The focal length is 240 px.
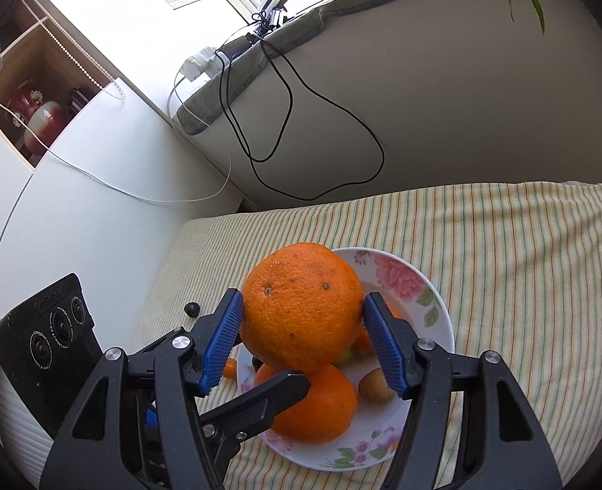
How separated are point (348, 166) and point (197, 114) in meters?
0.347

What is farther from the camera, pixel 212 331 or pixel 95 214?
pixel 95 214

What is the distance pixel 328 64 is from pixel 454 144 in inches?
9.59

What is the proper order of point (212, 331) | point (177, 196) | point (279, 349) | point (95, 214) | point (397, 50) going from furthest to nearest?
1. point (177, 196)
2. point (95, 214)
3. point (397, 50)
4. point (279, 349)
5. point (212, 331)

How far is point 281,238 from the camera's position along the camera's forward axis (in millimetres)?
305

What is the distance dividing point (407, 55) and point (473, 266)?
0.281 m

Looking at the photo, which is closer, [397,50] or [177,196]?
[397,50]

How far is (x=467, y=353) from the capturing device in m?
0.130

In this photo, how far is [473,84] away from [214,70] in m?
0.469

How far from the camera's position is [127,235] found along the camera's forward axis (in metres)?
0.439

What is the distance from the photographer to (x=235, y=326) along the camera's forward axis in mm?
105

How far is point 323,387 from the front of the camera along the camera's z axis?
126mm

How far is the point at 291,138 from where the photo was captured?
0.443 meters

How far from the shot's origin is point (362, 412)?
0.464 feet

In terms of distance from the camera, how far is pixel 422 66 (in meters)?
0.235

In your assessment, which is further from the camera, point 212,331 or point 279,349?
point 279,349

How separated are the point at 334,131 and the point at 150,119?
447mm

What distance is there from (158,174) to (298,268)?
0.537 meters

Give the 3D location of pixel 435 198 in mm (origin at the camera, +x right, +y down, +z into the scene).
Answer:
(129, -43, 206)

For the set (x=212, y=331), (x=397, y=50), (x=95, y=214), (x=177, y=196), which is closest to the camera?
(x=212, y=331)

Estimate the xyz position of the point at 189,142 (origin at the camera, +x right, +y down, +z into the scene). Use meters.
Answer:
(-0.289, -0.263, 0.544)

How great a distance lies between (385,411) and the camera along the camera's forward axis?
0.131m

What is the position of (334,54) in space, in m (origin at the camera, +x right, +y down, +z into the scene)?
(0.048, -0.269, 0.267)
